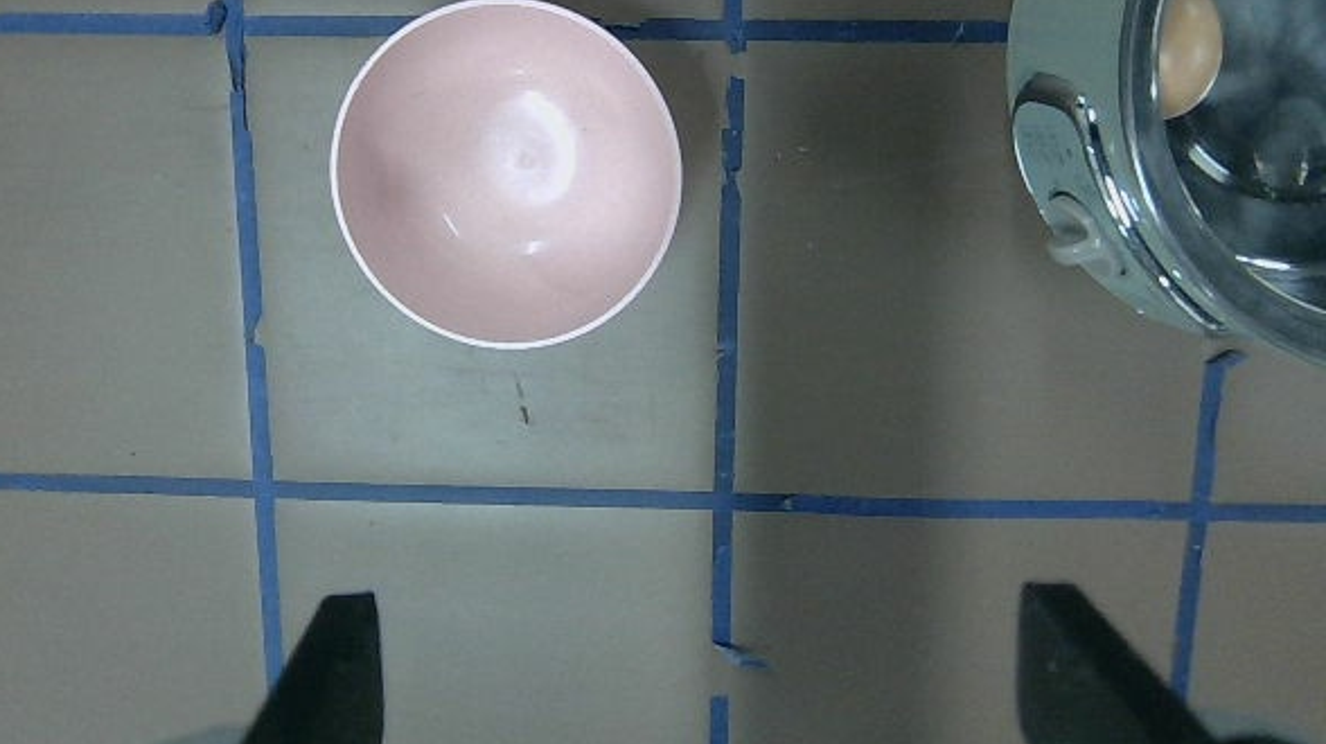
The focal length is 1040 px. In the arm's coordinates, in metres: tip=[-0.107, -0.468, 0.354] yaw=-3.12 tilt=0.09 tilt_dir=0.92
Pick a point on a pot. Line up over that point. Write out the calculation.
Pot: at (1194, 210)
Going straight down, the gripper lands at: (677, 231)
Gap right in the picture ≈ 0.183 m
Gap up in the picture ≈ 0.028 m
Picture right, in the arm's axes = (cos(yaw), sin(yaw)) = (cos(-3.12), sin(-3.12)) = (-1.000, -0.022)
Picture up, in the arm's axes = (-sin(yaw), cos(yaw)) = (0.022, -1.000)
Move = gap right × picture right + gap up × picture up = 0.183 × (-1.000, -0.022) + 0.028 × (0.022, -1.000) = (-0.182, -0.032) m
Goal = tip + move = (-0.107, -0.468) + (-0.182, -0.032) = (-0.289, -0.500) m
Distance to move = √((-0.182)² + (-0.032)²) = 0.185 m
Already lined up (within 0.02 m)? 0.185 ≥ 0.02, so no
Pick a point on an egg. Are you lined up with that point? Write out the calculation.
Egg: at (1194, 46)
Going straight down, the gripper lands at: (677, 231)
Gap right in the picture ≈ 0.204 m
Gap up in the picture ≈ 0.086 m
Picture right, in the arm's axes = (cos(yaw), sin(yaw)) = (cos(-3.12), sin(-3.12)) = (-1.000, -0.022)
Picture up, in the arm's axes = (-sin(yaw), cos(yaw)) = (0.022, -1.000)
Move = gap right × picture right + gap up × picture up = 0.204 × (-1.000, -0.022) + 0.086 × (0.022, -1.000) = (-0.202, -0.090) m
Goal = tip + move = (-0.107, -0.468) + (-0.202, -0.090) = (-0.309, -0.558) m
Distance to move = √((-0.202)² + (-0.090)²) = 0.221 m
Lined up (within 0.02 m)? 0.221 ≥ 0.02, so no
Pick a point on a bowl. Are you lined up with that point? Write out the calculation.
Bowl: at (506, 176)
Going straight down, the gripper lands at: (677, 231)
Gap right in the picture ≈ -0.082 m
Gap up in the picture ≈ 0.028 m
Picture right, in the arm's axes = (cos(yaw), sin(yaw)) = (cos(-3.12), sin(-3.12)) = (-1.000, -0.022)
Picture up, in the arm's axes = (-sin(yaw), cos(yaw)) = (0.022, -1.000)
Move = gap right × picture right + gap up × picture up = -0.082 × (-1.000, -0.022) + 0.028 × (0.022, -1.000) = (0.083, -0.026) m
Goal = tip + move = (-0.107, -0.468) + (0.083, -0.026) = (-0.024, -0.494) m
Distance to move = √(0.083² + (-0.026)²) = 0.087 m
Lined up (within 0.02 m)? 0.087 ≥ 0.02, so no
